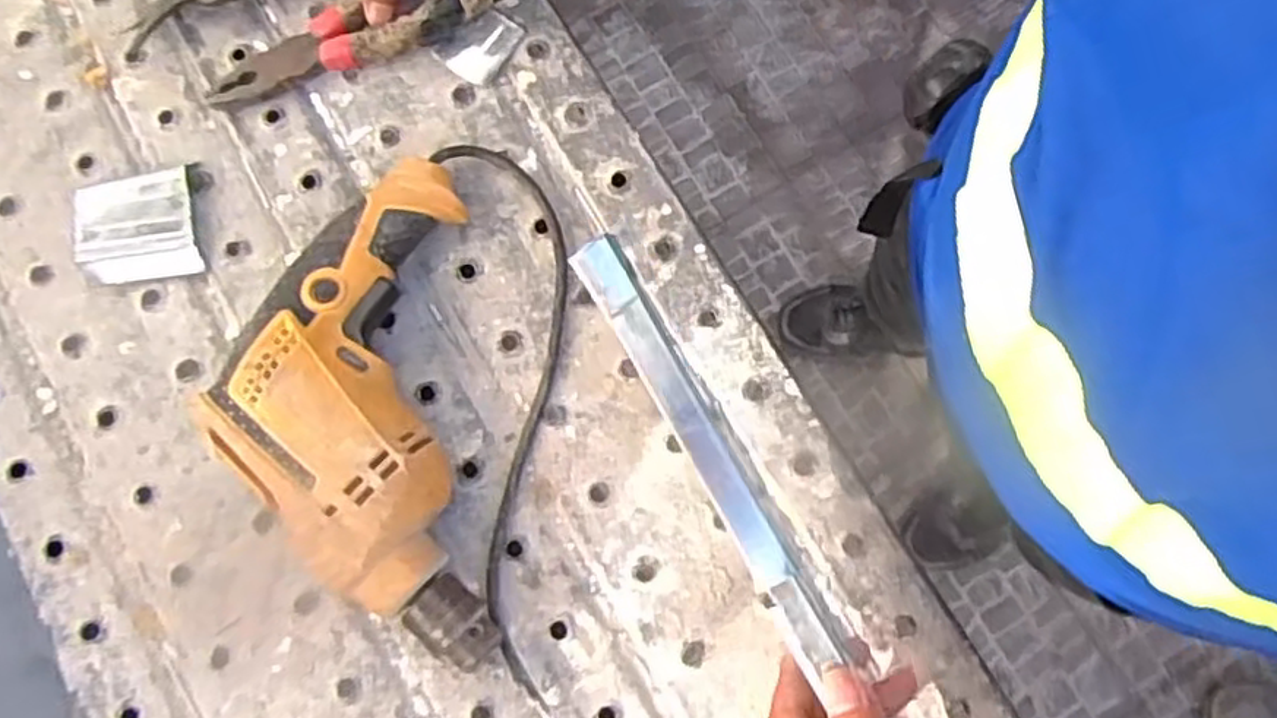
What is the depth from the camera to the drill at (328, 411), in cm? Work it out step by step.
Edge pixels: (419, 156), (455, 666)
Physical size across the view: about 26.9 cm
Size in the image = sqrt((455 - 419)^2 + (666 - 156)^2) = 511 px
Focal length: about 910 px
Depth = focal length * physical size / size in the image = 910 * 26.9 / 511 = 47.9 cm
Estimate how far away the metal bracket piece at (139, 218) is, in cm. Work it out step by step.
Edge pixels: (73, 242), (194, 219)
Physical size across the view: about 7.2 cm
Size in the image = sqrt((194 - 73)^2 + (242 - 219)^2) = 123 px
Depth = focal length * physical size / size in the image = 910 * 7.2 / 123 = 53.3 cm
